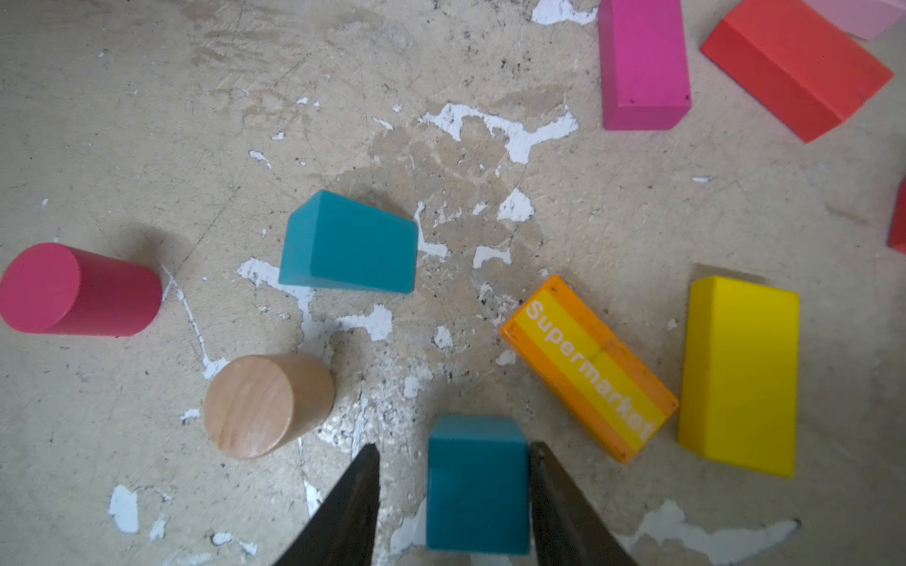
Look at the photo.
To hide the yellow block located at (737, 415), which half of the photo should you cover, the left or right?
right
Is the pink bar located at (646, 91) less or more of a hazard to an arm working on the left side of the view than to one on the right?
less
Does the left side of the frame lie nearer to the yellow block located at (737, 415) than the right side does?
no
